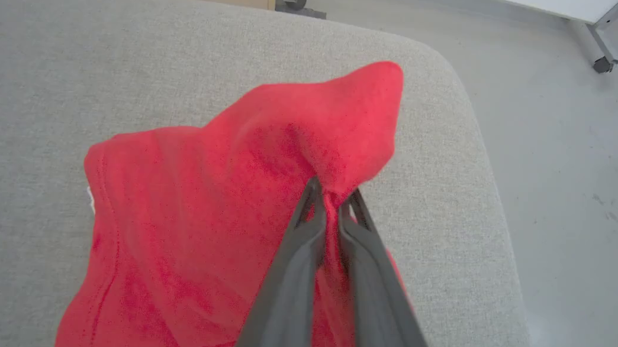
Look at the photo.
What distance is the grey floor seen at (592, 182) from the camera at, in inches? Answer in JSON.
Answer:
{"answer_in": 29.9}
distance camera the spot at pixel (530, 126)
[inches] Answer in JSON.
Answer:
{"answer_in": 31.9}
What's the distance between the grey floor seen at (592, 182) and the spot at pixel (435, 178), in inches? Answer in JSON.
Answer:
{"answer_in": 32.1}
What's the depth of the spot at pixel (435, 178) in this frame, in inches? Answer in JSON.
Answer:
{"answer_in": 11.0}
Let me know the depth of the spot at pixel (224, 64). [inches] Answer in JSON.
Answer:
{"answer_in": 11.3}
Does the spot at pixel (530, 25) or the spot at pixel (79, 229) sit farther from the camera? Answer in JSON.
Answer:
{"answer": "spot at pixel (530, 25)"}
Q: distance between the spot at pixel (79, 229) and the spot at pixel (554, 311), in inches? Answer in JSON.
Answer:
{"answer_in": 31.8}
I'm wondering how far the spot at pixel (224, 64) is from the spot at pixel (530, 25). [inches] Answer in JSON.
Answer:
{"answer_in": 48.2}
